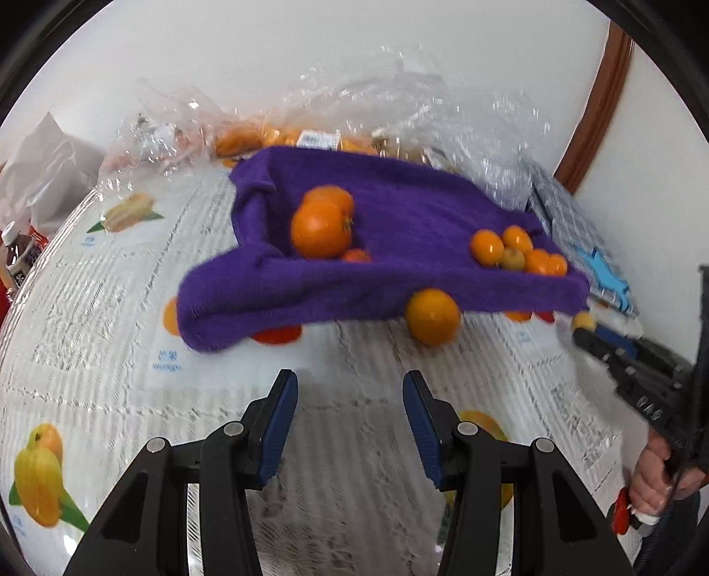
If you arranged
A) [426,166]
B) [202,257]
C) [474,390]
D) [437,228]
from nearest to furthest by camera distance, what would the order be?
[474,390], [202,257], [437,228], [426,166]

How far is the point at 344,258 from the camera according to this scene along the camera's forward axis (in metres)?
0.168

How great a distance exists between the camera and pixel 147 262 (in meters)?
0.156

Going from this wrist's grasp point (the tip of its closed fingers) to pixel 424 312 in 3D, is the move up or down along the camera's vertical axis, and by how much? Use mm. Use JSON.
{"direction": "up", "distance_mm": 32}

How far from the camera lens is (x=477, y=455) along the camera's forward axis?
2.45 inches

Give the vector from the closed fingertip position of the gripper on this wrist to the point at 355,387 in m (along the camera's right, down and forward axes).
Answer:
(0.003, 0.006, 0.004)

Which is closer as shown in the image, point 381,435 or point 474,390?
point 381,435

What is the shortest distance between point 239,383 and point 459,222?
27.2 cm

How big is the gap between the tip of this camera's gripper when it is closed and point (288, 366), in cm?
3.2

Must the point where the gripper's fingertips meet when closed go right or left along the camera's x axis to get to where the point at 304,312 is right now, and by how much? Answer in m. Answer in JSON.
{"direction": "left", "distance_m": 0.025}

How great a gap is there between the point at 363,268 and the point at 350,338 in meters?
0.041

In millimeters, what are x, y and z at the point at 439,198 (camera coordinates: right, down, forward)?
(115, -141, 319)

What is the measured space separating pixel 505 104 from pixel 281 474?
0.422 m

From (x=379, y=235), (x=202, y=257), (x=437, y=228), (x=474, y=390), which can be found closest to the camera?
(x=474, y=390)

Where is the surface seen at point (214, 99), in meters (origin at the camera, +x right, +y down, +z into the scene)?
(-0.224, -0.342, 0.305)

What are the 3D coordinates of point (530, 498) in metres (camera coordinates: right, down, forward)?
(0.049, 0.052, 0.048)

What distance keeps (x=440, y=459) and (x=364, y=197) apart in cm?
25.8

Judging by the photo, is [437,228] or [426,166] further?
[426,166]

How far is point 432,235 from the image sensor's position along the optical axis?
24.7 centimetres

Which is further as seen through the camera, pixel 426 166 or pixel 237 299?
pixel 426 166

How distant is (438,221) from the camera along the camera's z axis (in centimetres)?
27.1

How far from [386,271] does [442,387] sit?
74mm

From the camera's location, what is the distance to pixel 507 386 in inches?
6.07

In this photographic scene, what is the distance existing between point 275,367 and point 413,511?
0.097m

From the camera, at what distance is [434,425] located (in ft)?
0.256

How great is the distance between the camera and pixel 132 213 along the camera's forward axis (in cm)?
17.9

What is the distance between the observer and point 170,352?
0.394 ft
